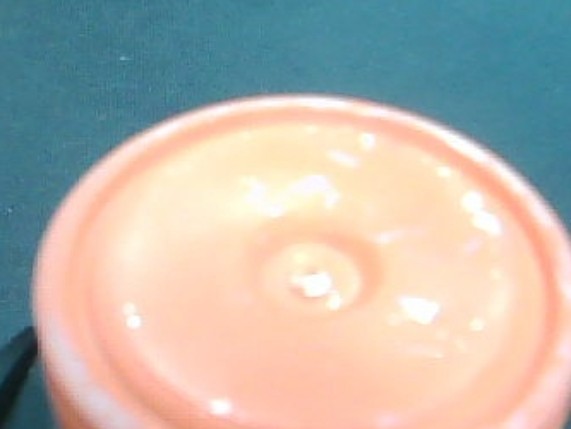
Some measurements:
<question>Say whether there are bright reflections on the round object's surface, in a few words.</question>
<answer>Yes, several bright reflections.</answer>
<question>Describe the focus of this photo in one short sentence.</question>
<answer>The photo is soft and somewhat blurry.</answer>
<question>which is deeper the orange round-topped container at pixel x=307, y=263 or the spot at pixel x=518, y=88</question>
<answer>The spot at pixel x=518, y=88</answer>
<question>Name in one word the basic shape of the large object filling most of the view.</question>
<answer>Round</answer>
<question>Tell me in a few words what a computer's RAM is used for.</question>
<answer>Temporarily storing data in use</answer>
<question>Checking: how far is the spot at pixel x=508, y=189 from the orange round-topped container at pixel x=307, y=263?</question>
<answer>2.4 cm</answer>
